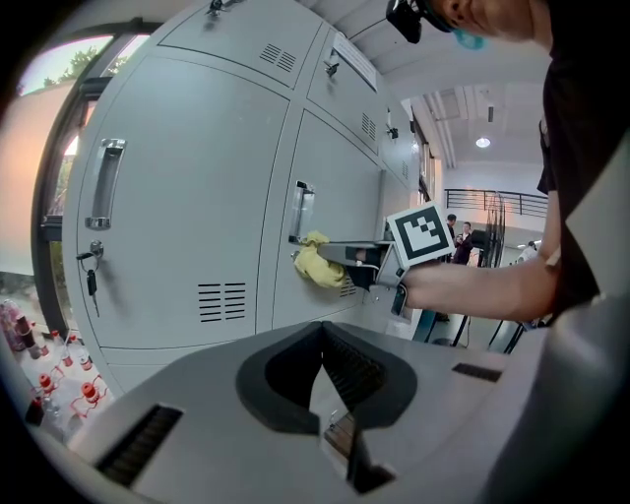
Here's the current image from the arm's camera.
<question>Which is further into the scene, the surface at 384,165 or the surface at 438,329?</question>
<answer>The surface at 438,329.</answer>
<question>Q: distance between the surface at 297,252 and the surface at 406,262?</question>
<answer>0.173m.</answer>
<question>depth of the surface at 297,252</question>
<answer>0.263m.</answer>
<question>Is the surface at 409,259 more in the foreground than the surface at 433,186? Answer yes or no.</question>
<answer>Yes.</answer>
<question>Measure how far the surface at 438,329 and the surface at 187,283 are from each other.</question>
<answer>2.566m.</answer>
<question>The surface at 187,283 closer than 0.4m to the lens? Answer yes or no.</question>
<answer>Yes.</answer>
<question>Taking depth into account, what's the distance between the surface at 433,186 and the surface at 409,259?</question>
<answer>5.111m.</answer>
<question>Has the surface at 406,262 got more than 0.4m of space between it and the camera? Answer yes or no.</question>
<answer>No.</answer>
